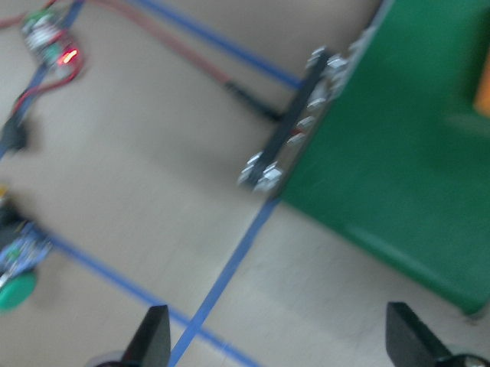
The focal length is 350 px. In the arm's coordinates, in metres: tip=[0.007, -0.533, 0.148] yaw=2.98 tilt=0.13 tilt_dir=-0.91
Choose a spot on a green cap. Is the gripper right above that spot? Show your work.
Green cap: at (16, 290)
Going straight down, the gripper lands at: (278, 246)
Error right in the picture ≈ -0.240 m
Error up in the picture ≈ -0.040 m
Picture right, in the arm's axes = (cos(yaw), sin(yaw)) = (cos(2.98), sin(2.98)) = (-0.987, 0.161)
Picture up, in the arm's axes = (-sin(yaw), cos(yaw)) = (-0.161, -0.987)
Move = error right * picture right + error up * picture up = -0.240 * (-0.987, 0.161) + (-0.040) * (-0.161, -0.987) = (0.243, 0.001) m
New position = tip + move = (0.007, -0.533) + (0.243, 0.001) = (0.250, -0.532) m
Distance to move = sqrt(0.243^2 + 0.001^2) = 0.243 m
Lined up (within 0.02 m)? 0.243 >= 0.02, so no
